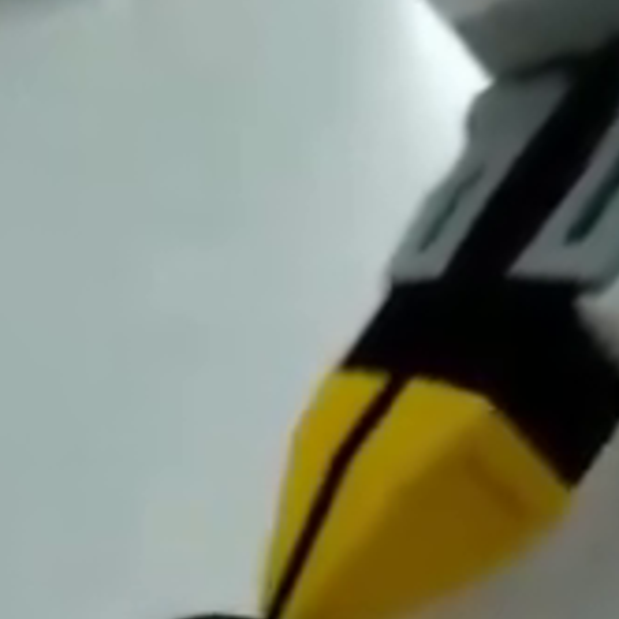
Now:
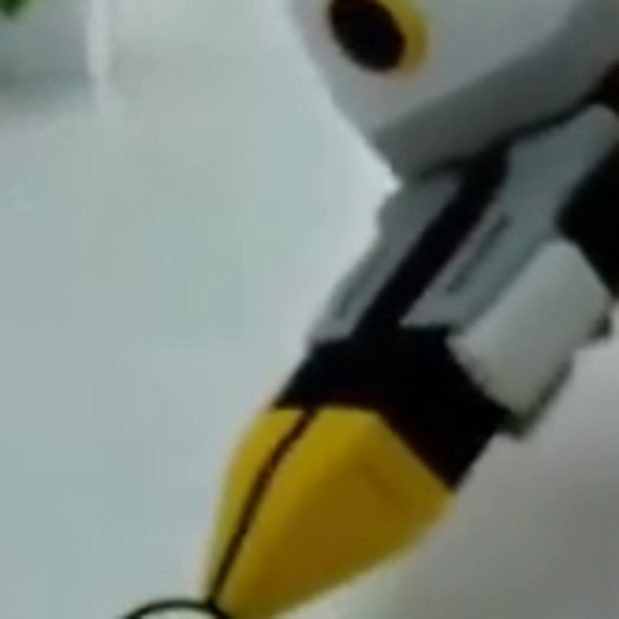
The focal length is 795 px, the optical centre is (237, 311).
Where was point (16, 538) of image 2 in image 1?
[7, 474]
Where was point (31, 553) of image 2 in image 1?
[25, 494]
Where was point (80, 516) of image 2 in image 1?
[87, 445]
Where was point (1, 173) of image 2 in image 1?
[1, 62]
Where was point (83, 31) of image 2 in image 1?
out of view
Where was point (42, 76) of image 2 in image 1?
out of view
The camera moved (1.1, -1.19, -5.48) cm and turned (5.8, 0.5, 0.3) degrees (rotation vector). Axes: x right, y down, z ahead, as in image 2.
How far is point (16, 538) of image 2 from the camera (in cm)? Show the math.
Match in image 1: (7, 474)
Lens distortion: too large to triangulate
Depth ≈ 24.6 cm
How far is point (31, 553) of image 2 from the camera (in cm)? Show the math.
Match in image 1: (25, 494)
Lens distortion: too large to triangulate
Depth ≈ 24.1 cm
